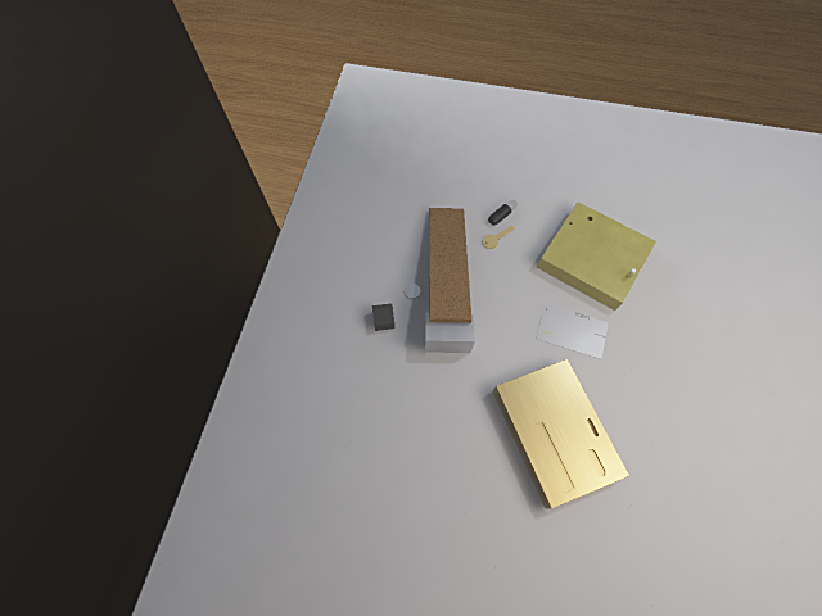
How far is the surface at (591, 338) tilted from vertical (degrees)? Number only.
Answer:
90
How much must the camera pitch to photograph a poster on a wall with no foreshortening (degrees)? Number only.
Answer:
66
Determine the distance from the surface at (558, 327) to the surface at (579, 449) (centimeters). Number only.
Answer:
16
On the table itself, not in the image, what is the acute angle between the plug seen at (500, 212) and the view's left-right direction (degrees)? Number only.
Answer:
42
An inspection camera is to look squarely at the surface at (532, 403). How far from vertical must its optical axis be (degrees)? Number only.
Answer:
0
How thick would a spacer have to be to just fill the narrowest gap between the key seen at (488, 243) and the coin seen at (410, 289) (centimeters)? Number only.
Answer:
11
